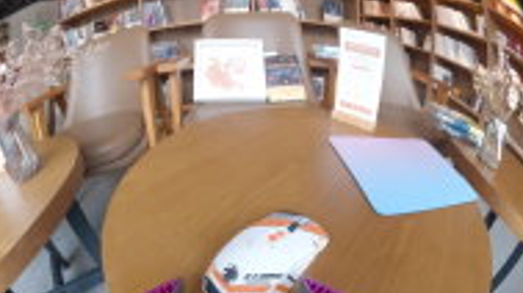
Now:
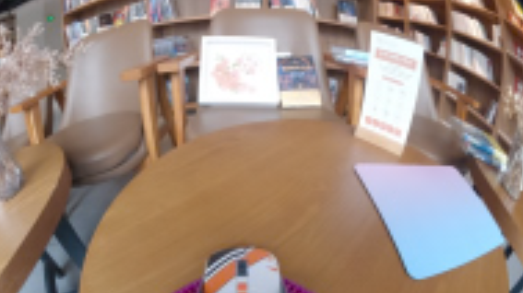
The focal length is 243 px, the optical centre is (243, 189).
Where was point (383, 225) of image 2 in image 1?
[352, 178]
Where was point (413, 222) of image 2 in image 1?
[379, 176]
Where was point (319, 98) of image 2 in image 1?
[303, 92]
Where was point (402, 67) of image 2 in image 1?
[368, 56]
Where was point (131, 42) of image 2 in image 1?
[129, 47]
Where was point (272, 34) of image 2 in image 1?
[259, 36]
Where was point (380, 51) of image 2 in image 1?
[349, 43]
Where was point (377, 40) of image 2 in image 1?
[346, 34]
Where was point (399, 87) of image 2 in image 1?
[366, 72]
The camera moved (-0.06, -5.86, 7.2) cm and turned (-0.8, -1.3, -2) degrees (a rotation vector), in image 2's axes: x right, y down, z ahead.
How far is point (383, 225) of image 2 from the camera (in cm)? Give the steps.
Match in image 1: (352, 178)
Lens distortion: too large to triangulate
Estimated depth ≈ 25.3 cm
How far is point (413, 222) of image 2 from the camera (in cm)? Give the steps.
Match in image 1: (379, 176)
Lens distortion: too large to triangulate
Estimated depth ≈ 24.8 cm
